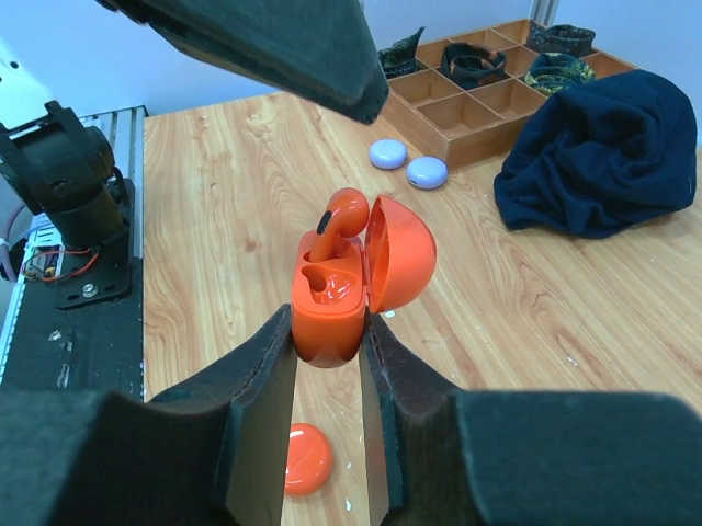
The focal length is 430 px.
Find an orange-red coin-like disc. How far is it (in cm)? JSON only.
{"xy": [302, 457], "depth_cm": 29.8}
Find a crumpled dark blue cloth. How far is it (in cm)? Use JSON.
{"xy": [603, 155], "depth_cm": 42.8}
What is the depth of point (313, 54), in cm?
9.4
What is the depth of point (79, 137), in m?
0.379
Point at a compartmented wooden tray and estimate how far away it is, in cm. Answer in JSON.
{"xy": [484, 104], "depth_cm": 56.1}
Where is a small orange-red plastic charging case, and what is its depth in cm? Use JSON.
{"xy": [330, 312], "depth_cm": 10.9}
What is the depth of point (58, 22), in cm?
58.2
